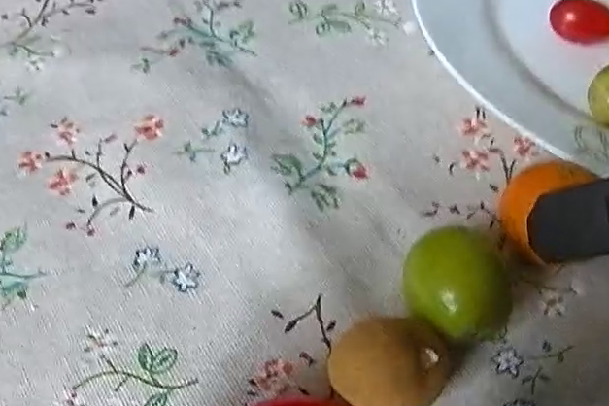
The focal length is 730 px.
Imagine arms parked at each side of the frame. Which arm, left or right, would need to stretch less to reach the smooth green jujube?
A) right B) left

A

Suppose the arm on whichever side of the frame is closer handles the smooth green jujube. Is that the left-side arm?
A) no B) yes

A

